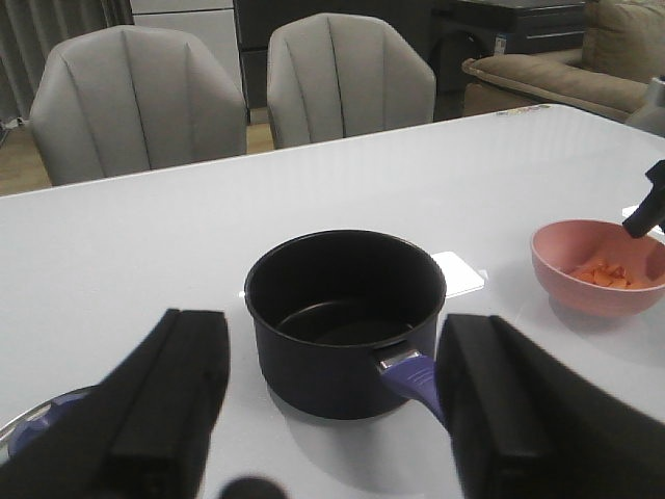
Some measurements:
Q: Please estimate how far the surface at (245, 271) lies from the surface at (582, 127). Reply in plain English.
A: A straight line from the surface at (245, 271) to the surface at (582, 127) would be 72.9 cm long.
Q: Please tell me the depth of the surface at (594, 78) as seen from the camera. Reply in plain English.
A: The surface at (594, 78) sits 145.0 cm from the camera.
Q: the camera and the surface at (48, 81) more than 60 cm apart?
A: Yes.
Q: What distance separates the surface at (245, 271) from the camera? Reply in plain English.
A: Seen from the camera, the surface at (245, 271) lies at a depth of 60.1 cm.
